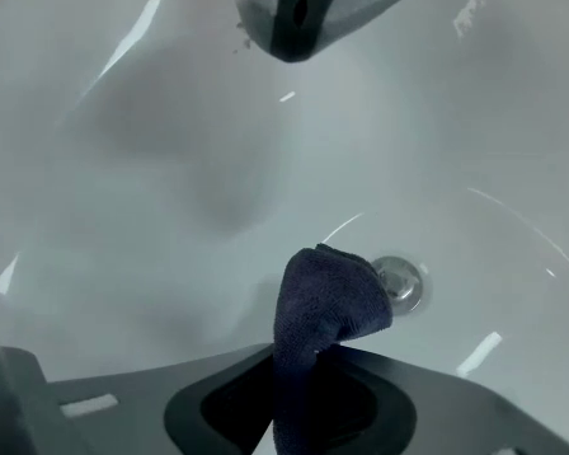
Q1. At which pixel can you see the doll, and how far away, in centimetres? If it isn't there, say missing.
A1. missing

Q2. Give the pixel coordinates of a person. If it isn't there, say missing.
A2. missing

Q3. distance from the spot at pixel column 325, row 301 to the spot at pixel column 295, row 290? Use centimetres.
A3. Approx. 1.7 cm.

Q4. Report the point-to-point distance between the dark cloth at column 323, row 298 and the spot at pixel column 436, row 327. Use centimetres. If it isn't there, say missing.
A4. Approx. 17.3 cm.

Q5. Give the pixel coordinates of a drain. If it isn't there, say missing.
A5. column 399, row 282

